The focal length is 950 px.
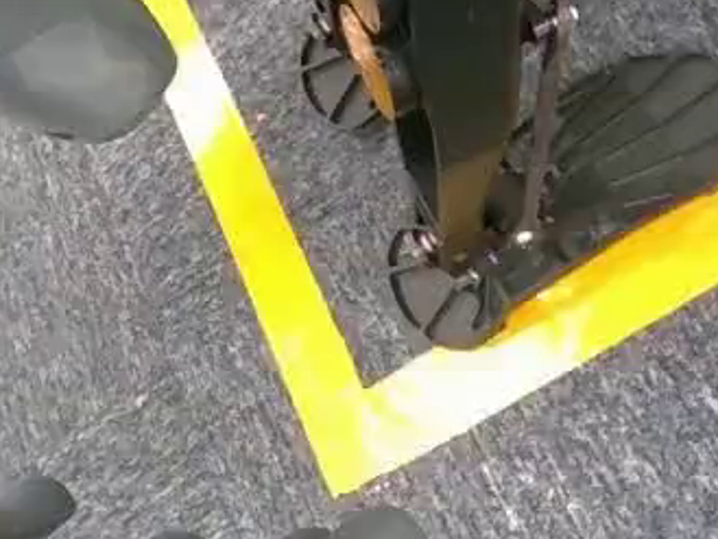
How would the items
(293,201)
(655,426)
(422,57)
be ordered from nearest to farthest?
(422,57)
(655,426)
(293,201)

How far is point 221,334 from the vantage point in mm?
895

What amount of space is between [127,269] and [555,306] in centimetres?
45.9

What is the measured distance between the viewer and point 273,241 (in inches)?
34.60

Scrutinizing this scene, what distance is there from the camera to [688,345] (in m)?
0.673

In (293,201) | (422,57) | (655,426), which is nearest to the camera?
(422,57)

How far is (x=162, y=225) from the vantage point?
960 millimetres

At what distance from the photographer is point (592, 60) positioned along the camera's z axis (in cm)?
73.8

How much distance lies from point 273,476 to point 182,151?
0.350 metres

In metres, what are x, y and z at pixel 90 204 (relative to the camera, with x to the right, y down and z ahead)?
(-0.300, -0.074, 1.026)

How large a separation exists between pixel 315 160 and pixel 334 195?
4.2 cm

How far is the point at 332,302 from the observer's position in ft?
2.732

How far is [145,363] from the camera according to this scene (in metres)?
0.936

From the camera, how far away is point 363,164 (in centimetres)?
84.6

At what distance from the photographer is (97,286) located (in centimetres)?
99.5

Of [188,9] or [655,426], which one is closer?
[655,426]

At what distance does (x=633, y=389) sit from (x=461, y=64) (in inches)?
12.69

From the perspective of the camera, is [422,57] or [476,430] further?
[476,430]

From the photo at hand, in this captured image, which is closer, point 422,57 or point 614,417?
point 422,57

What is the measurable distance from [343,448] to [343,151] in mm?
262

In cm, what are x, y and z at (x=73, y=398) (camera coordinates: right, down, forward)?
(-30.8, 13.9, 98.2)

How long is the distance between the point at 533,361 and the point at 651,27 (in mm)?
249

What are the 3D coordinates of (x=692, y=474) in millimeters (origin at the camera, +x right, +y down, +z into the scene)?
(210, 133, 655)
